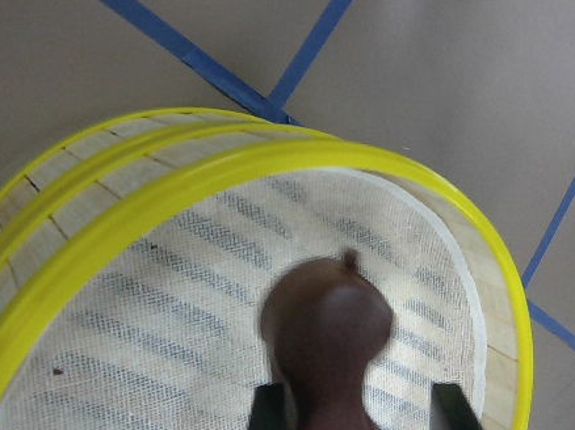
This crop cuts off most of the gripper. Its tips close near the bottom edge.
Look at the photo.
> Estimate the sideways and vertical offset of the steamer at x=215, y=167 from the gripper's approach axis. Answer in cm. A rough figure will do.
Left 4 cm and up 7 cm.
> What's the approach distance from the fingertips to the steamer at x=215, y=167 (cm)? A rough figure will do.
2 cm.
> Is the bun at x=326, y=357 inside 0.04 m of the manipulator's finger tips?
Yes.
